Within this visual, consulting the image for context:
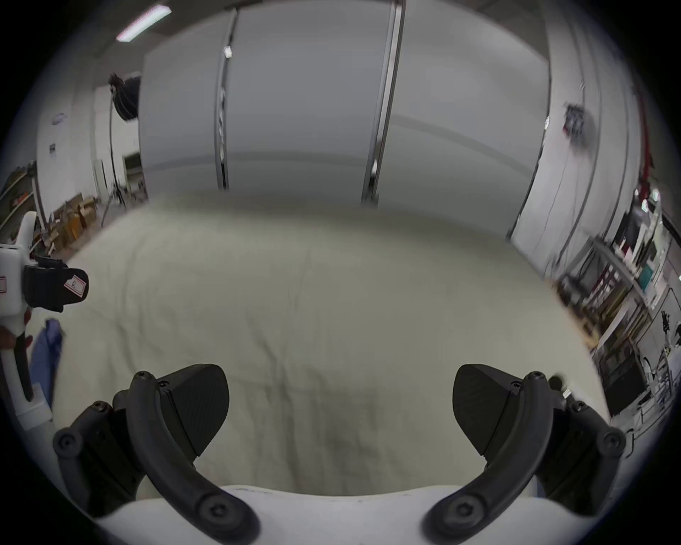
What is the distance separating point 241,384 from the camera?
8.96 inches

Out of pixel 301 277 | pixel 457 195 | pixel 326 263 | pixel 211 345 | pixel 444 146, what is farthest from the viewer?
pixel 457 195

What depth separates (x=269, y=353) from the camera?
273mm

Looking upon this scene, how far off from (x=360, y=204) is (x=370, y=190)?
18.56 inches

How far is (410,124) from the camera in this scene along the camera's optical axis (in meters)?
0.898

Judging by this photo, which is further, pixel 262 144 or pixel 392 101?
pixel 262 144

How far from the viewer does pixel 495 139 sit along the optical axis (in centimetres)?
85.1

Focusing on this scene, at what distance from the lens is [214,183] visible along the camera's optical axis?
1.172 meters

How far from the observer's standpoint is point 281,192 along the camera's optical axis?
1.229m

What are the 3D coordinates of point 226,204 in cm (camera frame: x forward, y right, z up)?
(68.6, -45.1, 27.2)

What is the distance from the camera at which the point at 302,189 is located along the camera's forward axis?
1.214 meters

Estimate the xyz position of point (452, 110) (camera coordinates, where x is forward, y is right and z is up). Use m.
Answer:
(0.804, 0.652, 0.946)

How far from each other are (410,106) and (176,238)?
126.2cm

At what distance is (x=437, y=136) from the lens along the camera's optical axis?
92.0cm

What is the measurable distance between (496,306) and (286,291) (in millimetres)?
496

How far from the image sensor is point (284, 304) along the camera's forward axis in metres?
0.349

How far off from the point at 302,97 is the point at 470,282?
123.3 centimetres

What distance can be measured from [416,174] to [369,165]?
0.961 ft

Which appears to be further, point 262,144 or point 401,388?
point 262,144

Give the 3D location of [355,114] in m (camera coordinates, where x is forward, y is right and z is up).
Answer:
(0.909, 0.084, 0.891)

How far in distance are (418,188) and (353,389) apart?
1.221m

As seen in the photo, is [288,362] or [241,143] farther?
[241,143]

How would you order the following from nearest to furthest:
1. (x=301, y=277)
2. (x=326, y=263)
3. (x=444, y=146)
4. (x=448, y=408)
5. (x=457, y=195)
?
(x=448, y=408)
(x=301, y=277)
(x=326, y=263)
(x=444, y=146)
(x=457, y=195)
